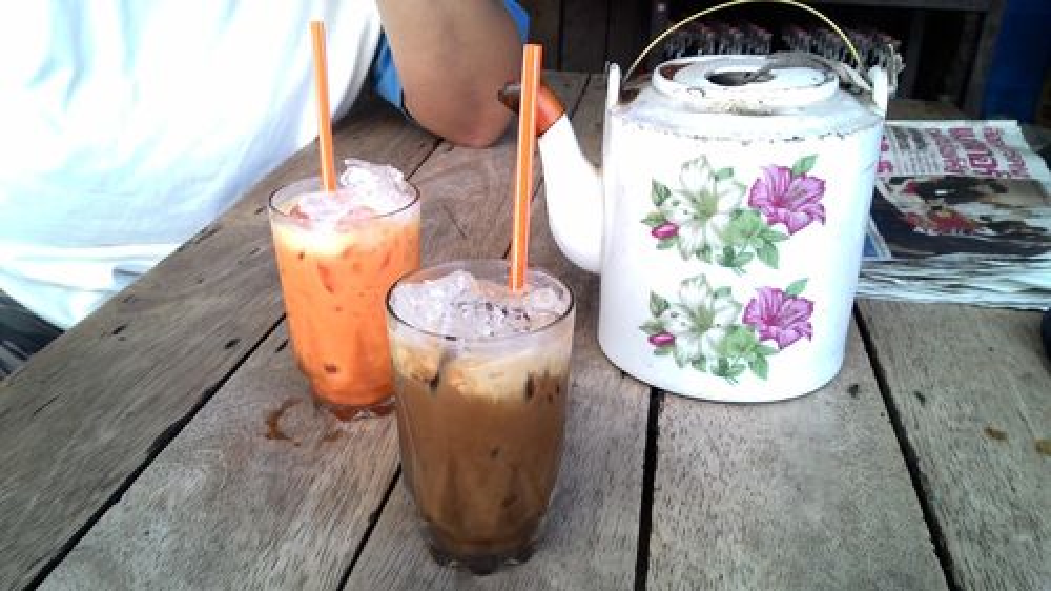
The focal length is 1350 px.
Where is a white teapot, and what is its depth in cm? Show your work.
Pixel: (724, 221)
Opposite edges: (682, 394), (761, 57)
Size in the image = √((761 − 682)² + (394 − 57)²) = 346 px
Actual size ≈ 16.0 cm
Depth = focal length × actual size ÷ size in the image = 1350 × 16.0 ÷ 346 = 62.4 cm
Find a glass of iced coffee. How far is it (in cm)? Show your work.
Pixel: (480, 404)
Opposite edges: (478, 261), (482, 571)
Size in the image = √((482 − 478)² + (571 − 261)²) = 310 px
Actual size ≈ 12.3 cm
Depth = focal length × actual size ÷ size in the image = 1350 × 12.3 ÷ 310 = 53.6 cm
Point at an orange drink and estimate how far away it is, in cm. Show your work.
Pixel: (345, 280)
Opposite edges: (341, 417), (352, 162)
Size in the image = √((352 − 341)² + (417 − 162)²) = 255 px
Actual size ≈ 11.8 cm
Depth = focal length × actual size ÷ size in the image = 1350 × 11.8 ÷ 255 = 62.5 cm
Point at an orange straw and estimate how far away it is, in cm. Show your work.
Pixel: (524, 165)
Opposite edges: (516, 291), (532, 45)
Size in the image = √((532 − 516)² + (291 − 45)²) = 247 px
Actual size ≈ 9.9 cm
Depth = focal length × actual size ÷ size in the image = 1350 × 9.9 ÷ 247 = 54.1 cm
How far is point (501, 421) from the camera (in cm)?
52.7
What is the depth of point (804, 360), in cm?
64.3
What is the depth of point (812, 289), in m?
0.62
